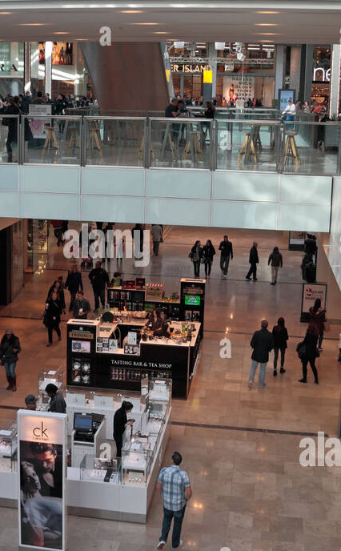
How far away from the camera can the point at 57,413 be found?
1011 cm

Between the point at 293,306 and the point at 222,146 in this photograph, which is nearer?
the point at 222,146

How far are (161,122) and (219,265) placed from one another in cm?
1366

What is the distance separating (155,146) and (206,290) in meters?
10.3

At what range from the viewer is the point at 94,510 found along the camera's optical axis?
11.4 meters

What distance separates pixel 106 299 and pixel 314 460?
7.78 meters

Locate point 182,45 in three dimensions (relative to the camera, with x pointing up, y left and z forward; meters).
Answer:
(16.85, -0.88, 58.85)

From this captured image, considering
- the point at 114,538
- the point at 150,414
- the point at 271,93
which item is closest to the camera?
the point at 114,538

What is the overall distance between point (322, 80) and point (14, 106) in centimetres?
3917

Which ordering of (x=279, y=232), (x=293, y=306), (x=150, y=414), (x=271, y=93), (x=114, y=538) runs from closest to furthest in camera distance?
(x=114, y=538) < (x=150, y=414) < (x=293, y=306) < (x=279, y=232) < (x=271, y=93)

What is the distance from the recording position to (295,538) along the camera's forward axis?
11.0 meters

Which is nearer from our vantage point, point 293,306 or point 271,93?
point 293,306

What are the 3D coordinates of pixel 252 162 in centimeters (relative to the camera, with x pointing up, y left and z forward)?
(221, -160, 1590)

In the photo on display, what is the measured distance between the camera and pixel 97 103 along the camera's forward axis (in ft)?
94.9

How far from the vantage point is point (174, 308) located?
19140mm

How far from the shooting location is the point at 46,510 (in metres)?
10.0

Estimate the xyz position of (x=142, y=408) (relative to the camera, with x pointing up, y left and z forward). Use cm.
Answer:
(-225, 47, 1348)

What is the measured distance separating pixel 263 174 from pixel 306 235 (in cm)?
1755

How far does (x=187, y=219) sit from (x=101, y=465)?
6.11m

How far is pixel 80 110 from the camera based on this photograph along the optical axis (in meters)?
23.1

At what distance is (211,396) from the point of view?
16.6 meters

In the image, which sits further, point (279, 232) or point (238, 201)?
point (279, 232)

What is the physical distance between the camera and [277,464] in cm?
1341
